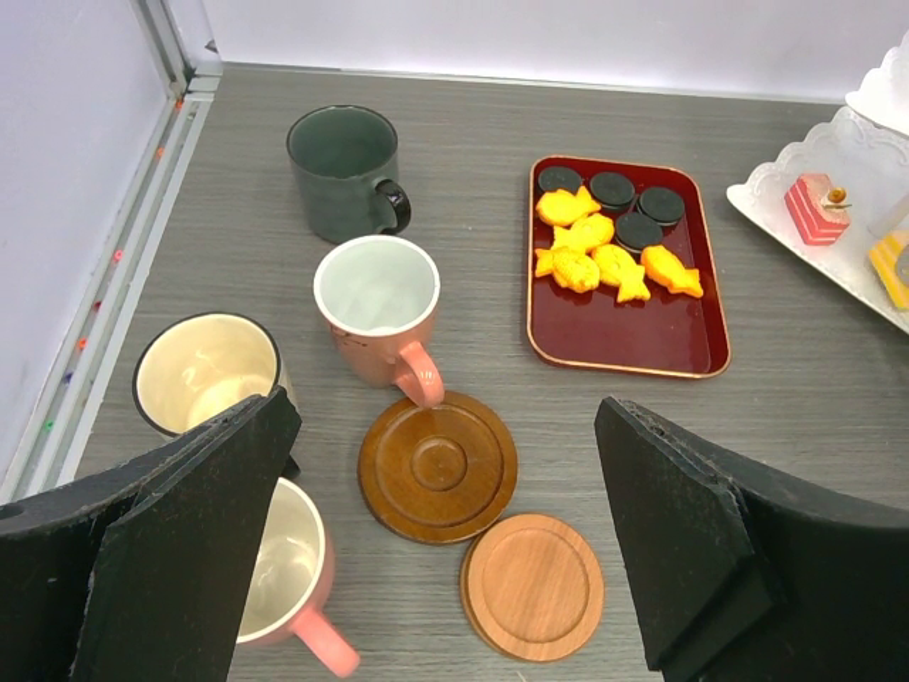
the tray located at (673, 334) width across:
6.6 inches
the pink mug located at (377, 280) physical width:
2.6 inches
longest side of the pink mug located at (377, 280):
4.3 inches
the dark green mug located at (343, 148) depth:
19.5 inches
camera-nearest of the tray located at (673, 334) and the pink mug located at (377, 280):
The pink mug
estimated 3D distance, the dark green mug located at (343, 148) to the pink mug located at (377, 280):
6.3 inches
